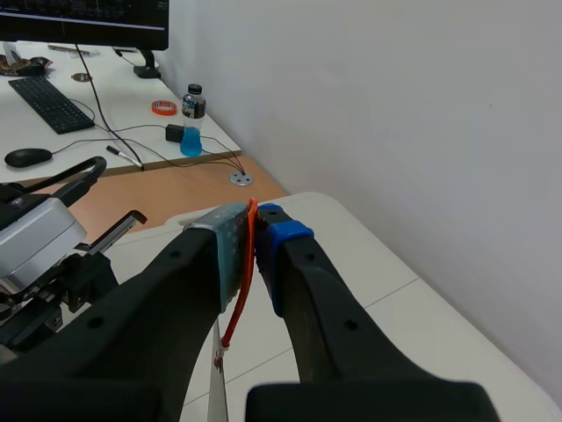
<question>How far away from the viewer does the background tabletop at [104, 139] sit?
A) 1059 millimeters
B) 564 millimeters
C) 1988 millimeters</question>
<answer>A</answer>
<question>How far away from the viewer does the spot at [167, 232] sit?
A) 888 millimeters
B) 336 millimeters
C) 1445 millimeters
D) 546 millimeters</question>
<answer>D</answer>
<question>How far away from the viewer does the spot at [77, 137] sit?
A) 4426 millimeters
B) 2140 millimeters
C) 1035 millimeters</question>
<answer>C</answer>
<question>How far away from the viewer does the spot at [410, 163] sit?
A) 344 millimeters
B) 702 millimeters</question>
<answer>B</answer>
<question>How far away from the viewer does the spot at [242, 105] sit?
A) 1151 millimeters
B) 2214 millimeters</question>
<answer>A</answer>
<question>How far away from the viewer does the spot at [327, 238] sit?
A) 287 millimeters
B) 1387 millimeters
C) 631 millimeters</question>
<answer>C</answer>
